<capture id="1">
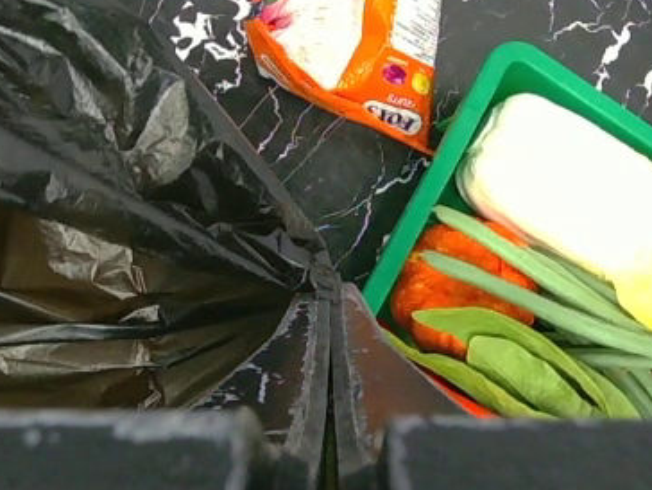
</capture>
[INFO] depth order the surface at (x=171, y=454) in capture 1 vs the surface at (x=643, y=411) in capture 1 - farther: The surface at (x=643, y=411) in capture 1
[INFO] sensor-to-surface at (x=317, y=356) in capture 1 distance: 104 millimeters
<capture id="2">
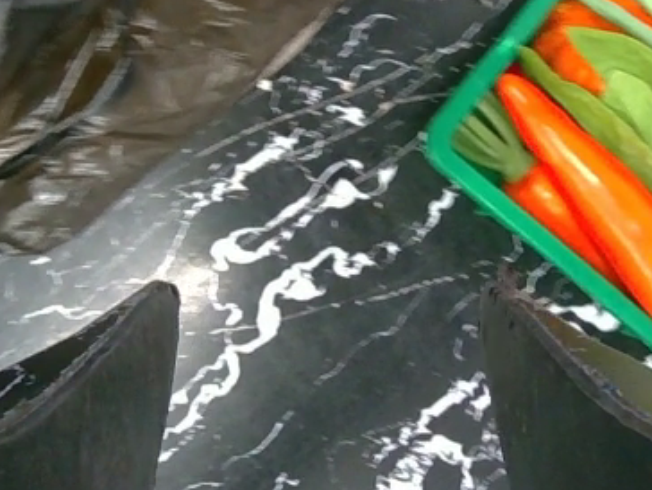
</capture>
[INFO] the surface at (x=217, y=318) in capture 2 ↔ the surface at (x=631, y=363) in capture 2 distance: 347 millimeters
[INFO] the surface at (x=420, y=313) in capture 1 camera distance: 324 millimeters
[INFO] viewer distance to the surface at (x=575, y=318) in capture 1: 346 millimeters
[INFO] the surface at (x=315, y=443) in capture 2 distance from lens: 440 millimeters
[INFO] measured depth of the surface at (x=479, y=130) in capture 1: 383 millimeters
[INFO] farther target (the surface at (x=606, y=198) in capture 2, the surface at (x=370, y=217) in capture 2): The surface at (x=370, y=217) in capture 2
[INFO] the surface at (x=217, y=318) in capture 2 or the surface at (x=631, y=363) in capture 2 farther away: The surface at (x=217, y=318) in capture 2
